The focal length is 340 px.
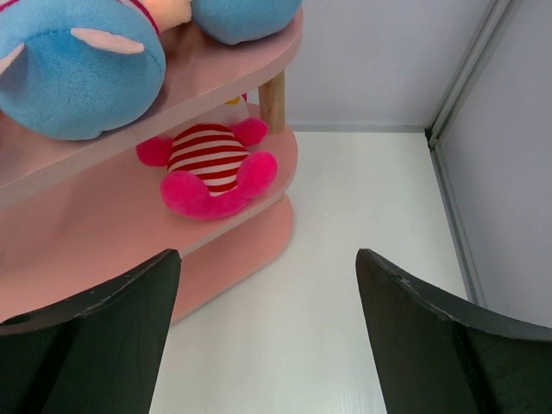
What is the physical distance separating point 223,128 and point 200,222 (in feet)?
0.333

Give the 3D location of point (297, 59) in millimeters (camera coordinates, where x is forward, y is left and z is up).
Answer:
(575, -38, 258)

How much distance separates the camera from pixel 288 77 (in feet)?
1.993

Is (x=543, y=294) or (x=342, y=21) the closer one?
(x=543, y=294)

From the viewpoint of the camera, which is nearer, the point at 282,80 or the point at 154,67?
the point at 154,67

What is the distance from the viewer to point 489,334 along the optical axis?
61 mm

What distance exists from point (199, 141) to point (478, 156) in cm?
45.5

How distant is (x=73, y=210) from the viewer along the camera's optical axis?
375 millimetres

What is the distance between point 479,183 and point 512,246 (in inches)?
4.87

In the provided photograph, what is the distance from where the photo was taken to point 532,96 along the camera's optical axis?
422mm

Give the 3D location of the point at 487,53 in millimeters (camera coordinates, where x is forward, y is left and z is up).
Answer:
(510, -323, 240)

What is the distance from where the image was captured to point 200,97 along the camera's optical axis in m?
0.223

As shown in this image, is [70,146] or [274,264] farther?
[274,264]

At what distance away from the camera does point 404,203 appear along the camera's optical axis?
1.947 feet

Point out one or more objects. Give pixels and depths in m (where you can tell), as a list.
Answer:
- shelf (242,228)
- magenta-limbed toy (211,169): 0.325 m

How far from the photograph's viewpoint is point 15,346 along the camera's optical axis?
0.176 feet

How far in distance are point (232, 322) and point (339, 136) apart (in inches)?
16.14

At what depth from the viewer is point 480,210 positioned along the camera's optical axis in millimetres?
530
